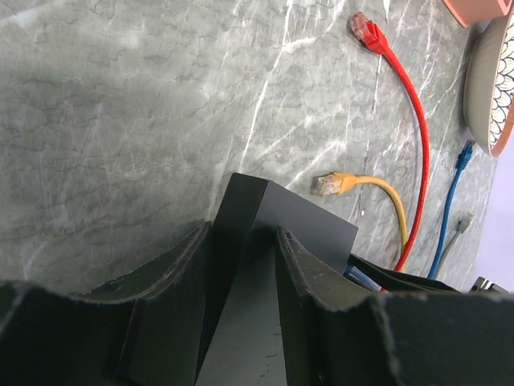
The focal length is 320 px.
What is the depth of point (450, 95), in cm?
36.5
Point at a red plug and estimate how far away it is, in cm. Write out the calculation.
Location: (366, 31)
Opposite edges: (362, 41), (376, 26)
Size in pixels = sqrt((376 - 362)**2 + (41 - 26)**2) = 21 px
True size ~ 1.4 cm
Distance from the camera = focal length * true size / size in pixels = 320 * 1.4 / 21 = 21.3 cm
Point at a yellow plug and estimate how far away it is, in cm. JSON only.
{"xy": [336, 182], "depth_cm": 20.8}
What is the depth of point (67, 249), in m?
0.112
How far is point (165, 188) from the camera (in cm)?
13.4
